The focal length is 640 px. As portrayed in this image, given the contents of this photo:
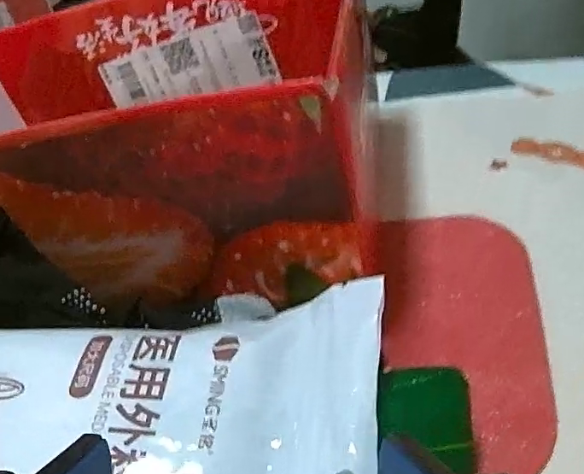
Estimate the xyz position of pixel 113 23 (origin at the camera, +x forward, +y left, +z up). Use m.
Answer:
(0.424, 0.124, 0.154)

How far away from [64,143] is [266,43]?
22.0 centimetres

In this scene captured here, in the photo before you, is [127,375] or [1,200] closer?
[127,375]

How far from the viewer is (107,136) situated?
0.748 ft

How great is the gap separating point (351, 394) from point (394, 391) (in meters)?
0.021

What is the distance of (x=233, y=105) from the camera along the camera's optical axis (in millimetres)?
215

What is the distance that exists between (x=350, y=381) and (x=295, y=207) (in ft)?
0.251

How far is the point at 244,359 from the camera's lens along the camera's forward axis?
20.3 centimetres

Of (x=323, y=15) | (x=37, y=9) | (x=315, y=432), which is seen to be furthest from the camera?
(x=37, y=9)

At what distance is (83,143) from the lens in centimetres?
23.2

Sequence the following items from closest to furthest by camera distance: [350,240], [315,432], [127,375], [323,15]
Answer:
[315,432] → [127,375] → [350,240] → [323,15]

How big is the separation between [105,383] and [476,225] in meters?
0.213

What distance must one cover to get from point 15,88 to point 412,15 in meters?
0.656

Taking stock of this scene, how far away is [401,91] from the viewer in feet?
1.627

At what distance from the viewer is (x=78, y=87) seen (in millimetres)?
457

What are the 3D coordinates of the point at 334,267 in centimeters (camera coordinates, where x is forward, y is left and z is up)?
(25.4, -1.7, -1.2)

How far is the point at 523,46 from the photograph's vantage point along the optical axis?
119.4 centimetres

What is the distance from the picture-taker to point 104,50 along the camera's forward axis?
1.435ft

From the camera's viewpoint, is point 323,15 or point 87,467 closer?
point 87,467

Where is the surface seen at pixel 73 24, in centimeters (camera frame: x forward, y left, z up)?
(42.9, 15.6, 15.8)

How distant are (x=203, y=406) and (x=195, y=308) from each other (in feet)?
0.281

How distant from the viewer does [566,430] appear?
0.721 ft

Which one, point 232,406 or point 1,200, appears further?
point 1,200
